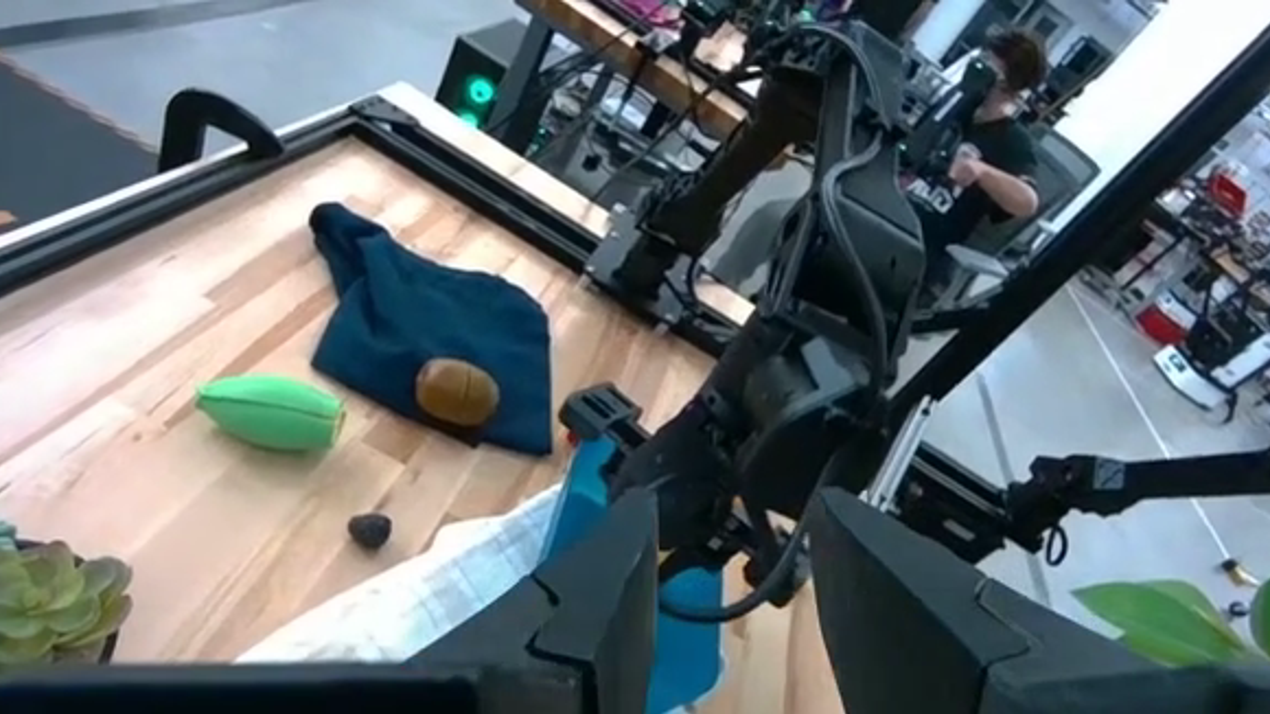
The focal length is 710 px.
How much distance lies between the small dark berry at [366, 526] and the green fruit at [274, 412], point to point, in centimetres? -> 9.8 centimetres or so.
the green fruit at [274, 412] how wide
Report lengths in centimetres. -> That'd be about 4.8 centimetres.
Which is further off, the green fruit at [274, 412] or the dark navy cloth at [425, 309]? -> I'd go with the dark navy cloth.
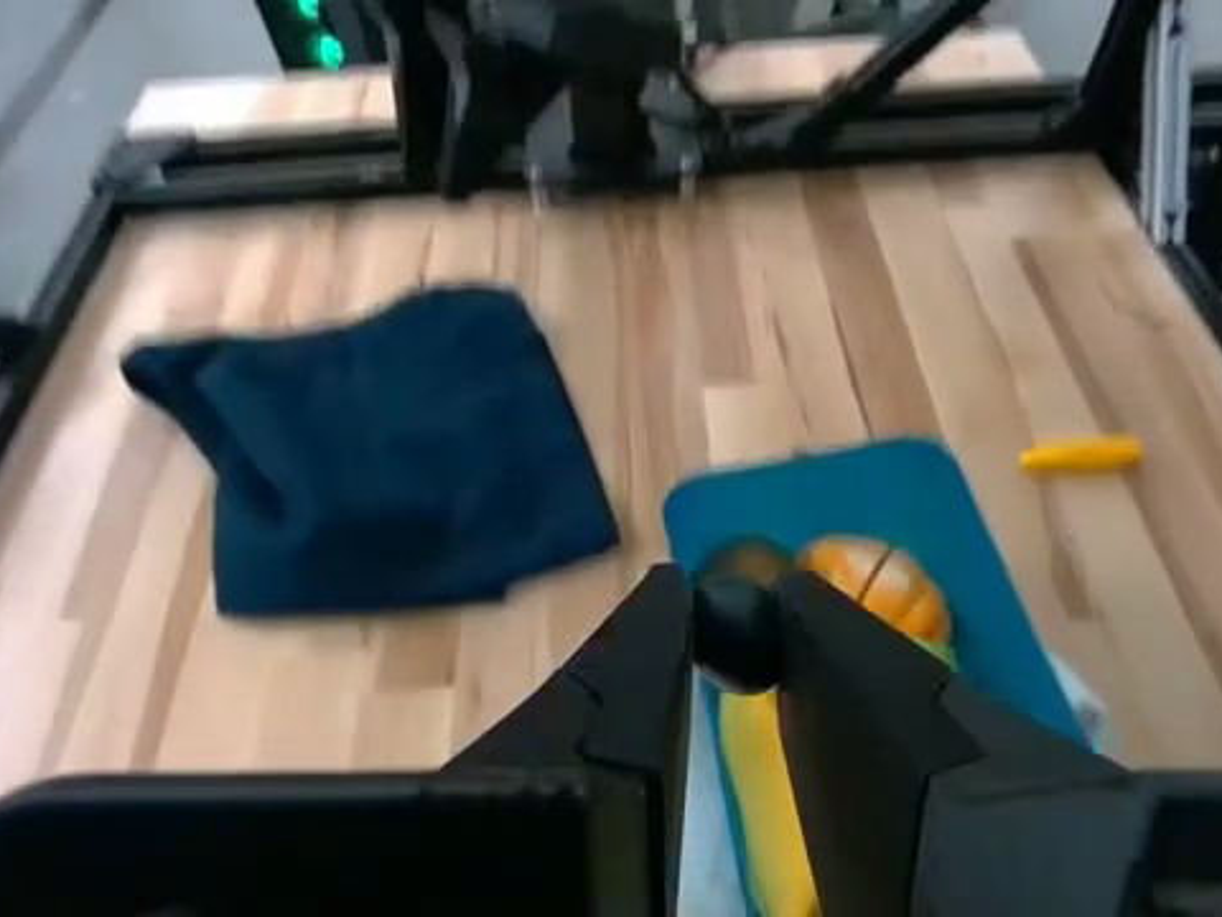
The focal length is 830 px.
the navy cloth at [385, 429] how wide
Report lengths in centimetres. -> That'd be about 19.3 centimetres.
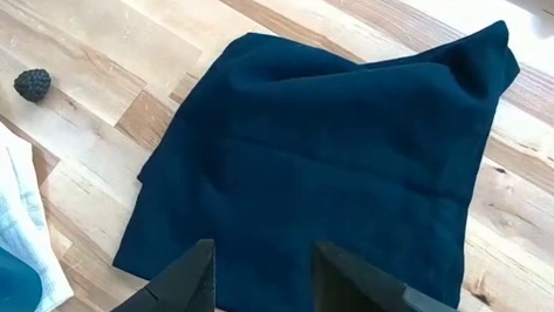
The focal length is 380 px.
the dark berry at [32, 82] how wide
Report lengths in centimetres. -> That'd be about 2.6 centimetres.
